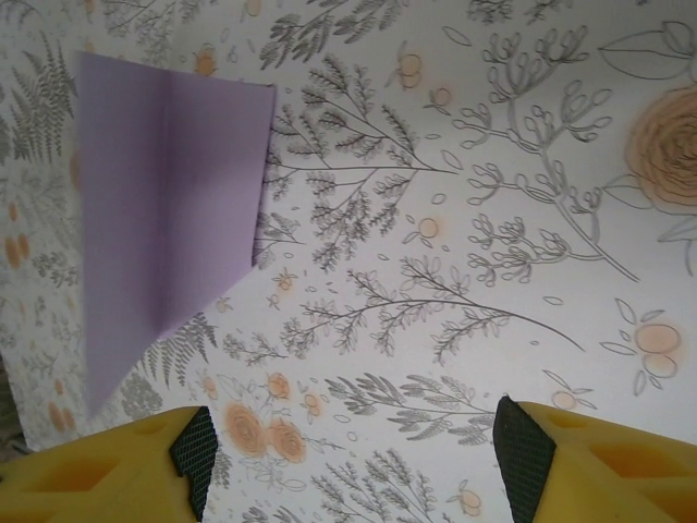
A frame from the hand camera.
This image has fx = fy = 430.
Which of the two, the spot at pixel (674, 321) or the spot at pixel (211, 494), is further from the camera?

spot at pixel (211, 494)

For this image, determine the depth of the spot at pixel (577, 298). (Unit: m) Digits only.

0.160

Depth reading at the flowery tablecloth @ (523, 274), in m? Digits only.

0.170

